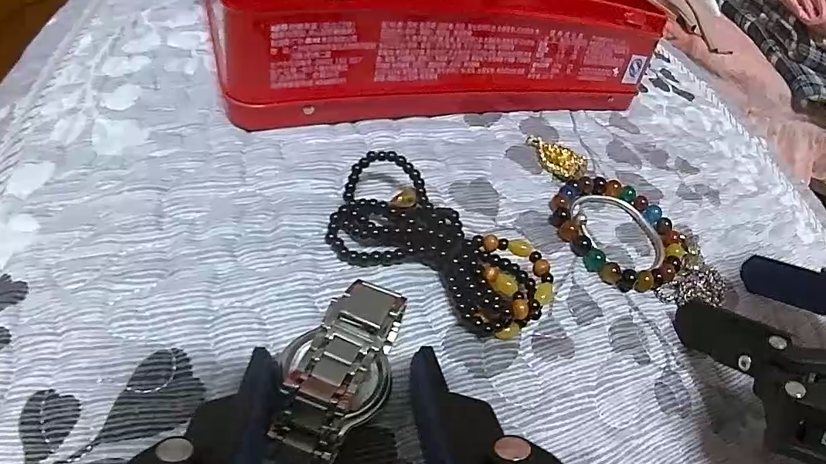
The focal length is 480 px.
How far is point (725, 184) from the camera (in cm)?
21.7
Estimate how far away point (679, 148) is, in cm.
23.4
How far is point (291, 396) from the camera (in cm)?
11.2
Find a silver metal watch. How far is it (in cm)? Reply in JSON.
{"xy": [336, 368], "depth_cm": 11.3}
